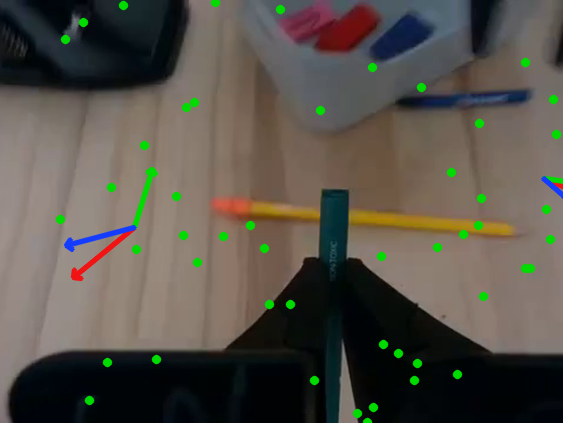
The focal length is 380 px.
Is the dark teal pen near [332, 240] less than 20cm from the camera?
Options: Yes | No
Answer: Yes
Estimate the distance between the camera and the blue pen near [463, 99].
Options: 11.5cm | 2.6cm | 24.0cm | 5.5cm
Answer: 24.0cm
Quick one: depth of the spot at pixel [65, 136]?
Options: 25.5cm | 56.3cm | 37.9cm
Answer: 25.5cm
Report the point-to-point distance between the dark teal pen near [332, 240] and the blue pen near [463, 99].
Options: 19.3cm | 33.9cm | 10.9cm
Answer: 19.3cm
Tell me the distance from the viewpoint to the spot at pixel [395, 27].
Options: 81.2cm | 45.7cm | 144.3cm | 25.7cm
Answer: 25.7cm
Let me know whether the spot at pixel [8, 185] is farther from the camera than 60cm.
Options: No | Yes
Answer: No
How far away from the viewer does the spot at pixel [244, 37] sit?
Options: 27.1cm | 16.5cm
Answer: 27.1cm
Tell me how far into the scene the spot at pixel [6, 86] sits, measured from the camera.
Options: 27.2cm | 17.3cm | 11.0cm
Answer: 27.2cm
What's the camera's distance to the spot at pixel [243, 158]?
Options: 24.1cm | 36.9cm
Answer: 24.1cm
